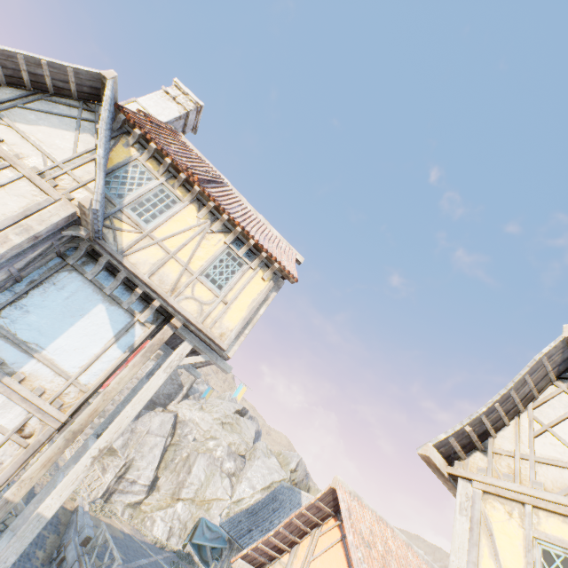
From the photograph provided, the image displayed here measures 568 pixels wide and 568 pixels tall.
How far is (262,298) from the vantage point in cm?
832

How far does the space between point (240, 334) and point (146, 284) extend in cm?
268

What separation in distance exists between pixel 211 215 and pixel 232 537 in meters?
13.5

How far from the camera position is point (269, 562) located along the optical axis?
8383 millimetres

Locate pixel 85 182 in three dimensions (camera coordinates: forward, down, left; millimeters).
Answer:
(6426, -2299, 4488)

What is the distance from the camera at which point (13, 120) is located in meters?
6.23

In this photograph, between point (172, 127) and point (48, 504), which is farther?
point (172, 127)

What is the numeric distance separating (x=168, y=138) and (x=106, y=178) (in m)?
3.05

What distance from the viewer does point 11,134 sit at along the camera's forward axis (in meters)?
6.10

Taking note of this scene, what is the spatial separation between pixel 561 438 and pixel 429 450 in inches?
89.6

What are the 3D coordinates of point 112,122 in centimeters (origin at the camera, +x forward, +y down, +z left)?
(749, -425, 453)

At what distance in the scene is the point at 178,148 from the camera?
9.45m

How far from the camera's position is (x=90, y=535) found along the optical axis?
12.3 m

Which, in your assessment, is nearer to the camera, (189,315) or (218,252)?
(189,315)

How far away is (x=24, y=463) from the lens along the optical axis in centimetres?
519

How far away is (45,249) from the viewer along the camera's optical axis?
5938mm

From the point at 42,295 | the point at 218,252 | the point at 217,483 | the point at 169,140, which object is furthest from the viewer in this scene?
the point at 217,483

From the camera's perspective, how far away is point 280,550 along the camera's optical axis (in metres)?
8.35

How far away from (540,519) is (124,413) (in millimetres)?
7837

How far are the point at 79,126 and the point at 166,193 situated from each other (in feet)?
7.76

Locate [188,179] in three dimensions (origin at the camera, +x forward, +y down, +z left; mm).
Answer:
(7957, -2922, 2673)

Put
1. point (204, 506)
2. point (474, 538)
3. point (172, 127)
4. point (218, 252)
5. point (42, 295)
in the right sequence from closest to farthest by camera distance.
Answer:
1. point (474, 538)
2. point (42, 295)
3. point (218, 252)
4. point (172, 127)
5. point (204, 506)

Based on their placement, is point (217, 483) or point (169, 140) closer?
point (169, 140)
